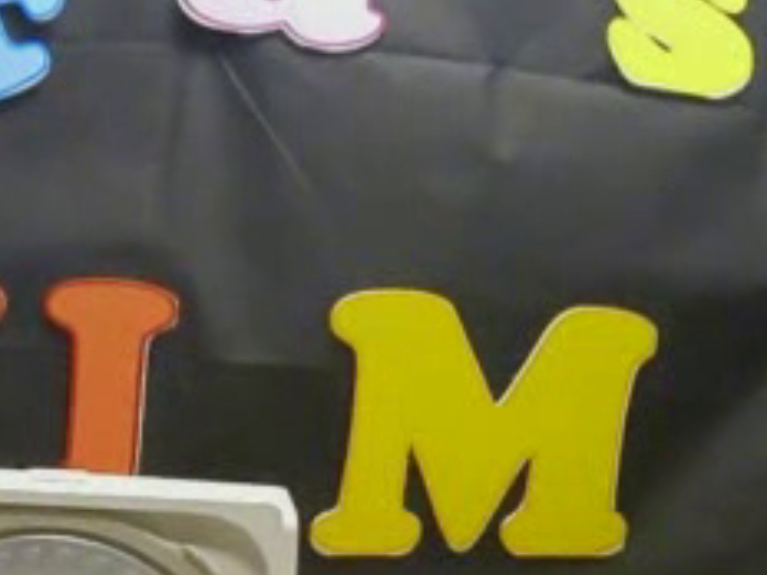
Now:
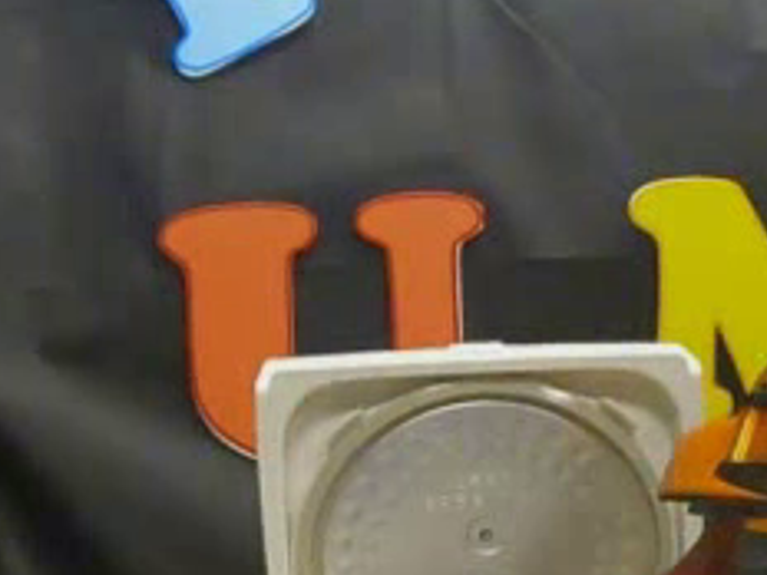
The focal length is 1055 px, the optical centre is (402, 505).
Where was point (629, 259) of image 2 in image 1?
[323, 370]
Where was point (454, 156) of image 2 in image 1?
[158, 244]
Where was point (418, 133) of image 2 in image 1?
[125, 215]
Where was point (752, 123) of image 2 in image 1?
[477, 236]
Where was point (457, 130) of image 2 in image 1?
[167, 216]
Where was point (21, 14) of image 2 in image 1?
out of view
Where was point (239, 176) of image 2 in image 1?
out of view
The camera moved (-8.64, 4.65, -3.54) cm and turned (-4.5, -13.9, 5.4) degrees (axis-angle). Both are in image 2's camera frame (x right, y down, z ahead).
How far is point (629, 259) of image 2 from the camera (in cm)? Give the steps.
In image 1: (323, 370)
Lens distortion: too large to triangulate
Estimated depth ≈ 105.1 cm
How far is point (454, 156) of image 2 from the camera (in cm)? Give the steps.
In image 1: (158, 244)
Lens distortion: too large to triangulate
Estimated depth ≈ 104.2 cm
